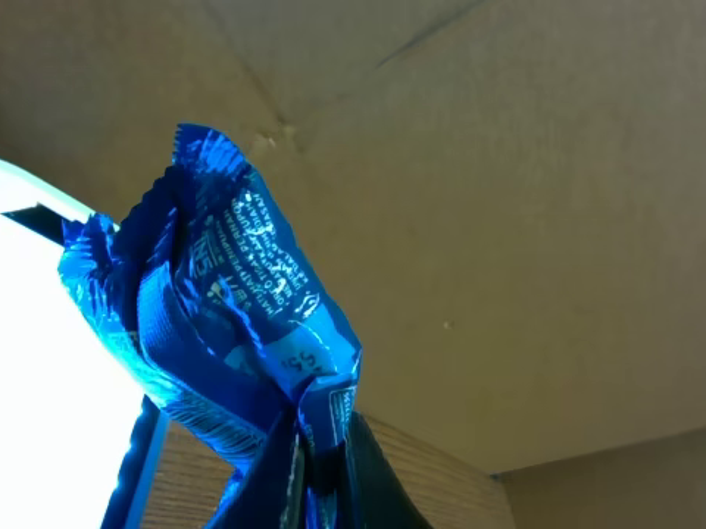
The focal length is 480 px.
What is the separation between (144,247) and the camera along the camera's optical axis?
0.087 m

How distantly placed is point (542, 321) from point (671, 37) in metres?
0.204

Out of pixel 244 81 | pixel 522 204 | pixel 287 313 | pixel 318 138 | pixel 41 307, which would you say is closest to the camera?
pixel 287 313

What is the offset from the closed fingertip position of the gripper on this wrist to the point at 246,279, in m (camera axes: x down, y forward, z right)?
(-0.032, -0.013, -0.012)

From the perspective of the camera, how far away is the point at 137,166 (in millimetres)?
185

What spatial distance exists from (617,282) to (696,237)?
0.050 metres

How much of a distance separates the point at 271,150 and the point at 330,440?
0.138m

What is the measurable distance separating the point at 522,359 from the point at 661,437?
41.4 cm

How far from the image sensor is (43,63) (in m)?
0.148

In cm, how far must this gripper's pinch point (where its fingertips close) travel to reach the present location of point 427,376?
30.5

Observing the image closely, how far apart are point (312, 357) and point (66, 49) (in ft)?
0.447

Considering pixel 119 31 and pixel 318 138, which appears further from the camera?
pixel 318 138

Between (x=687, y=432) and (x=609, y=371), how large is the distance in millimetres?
331

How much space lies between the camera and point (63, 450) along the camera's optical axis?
0.349 feet

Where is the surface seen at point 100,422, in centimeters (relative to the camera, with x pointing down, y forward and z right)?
(4.0, 11.5, -6.3)

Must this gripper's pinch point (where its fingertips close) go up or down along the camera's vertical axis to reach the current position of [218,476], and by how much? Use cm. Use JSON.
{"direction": "down", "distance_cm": 7.4}

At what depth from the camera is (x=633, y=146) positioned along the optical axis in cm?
22.7

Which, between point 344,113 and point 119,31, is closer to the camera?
point 119,31

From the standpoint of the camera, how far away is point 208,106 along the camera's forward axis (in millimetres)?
172

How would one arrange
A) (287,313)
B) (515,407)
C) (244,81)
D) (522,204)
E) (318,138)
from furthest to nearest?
(515,407), (522,204), (318,138), (244,81), (287,313)

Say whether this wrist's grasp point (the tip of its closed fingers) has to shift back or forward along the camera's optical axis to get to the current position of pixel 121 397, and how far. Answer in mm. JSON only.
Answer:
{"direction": "forward", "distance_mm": 25}

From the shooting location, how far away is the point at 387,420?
0.446 meters

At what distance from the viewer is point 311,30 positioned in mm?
157

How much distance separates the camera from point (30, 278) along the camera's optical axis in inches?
4.13

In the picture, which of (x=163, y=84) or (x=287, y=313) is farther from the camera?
(x=163, y=84)

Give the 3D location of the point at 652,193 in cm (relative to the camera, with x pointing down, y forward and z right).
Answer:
(-3.7, 25.6, 15.4)

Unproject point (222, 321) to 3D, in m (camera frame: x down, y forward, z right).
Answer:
(0.010, 0.084, -0.023)
